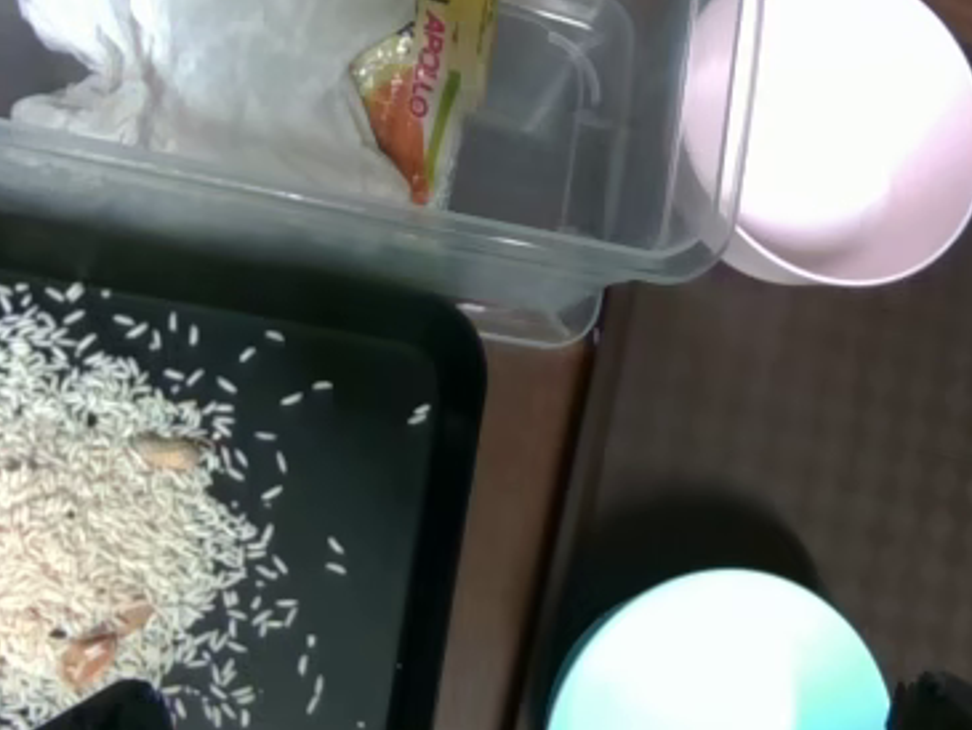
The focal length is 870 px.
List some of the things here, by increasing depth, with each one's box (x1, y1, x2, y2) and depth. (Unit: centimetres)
brown nut: [61, 634, 120, 693], 27.5 cm
brown nut: [133, 434, 202, 472], 28.7 cm

